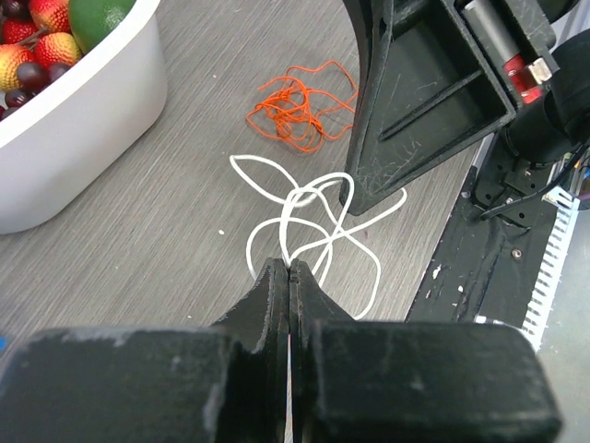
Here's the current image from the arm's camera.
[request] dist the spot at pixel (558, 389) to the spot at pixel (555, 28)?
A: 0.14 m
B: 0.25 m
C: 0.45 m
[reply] C
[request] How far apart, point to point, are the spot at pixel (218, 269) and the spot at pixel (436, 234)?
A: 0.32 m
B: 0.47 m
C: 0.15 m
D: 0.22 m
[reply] D
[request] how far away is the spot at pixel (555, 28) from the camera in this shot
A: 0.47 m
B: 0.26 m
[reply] A
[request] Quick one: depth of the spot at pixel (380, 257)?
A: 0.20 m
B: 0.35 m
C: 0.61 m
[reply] B
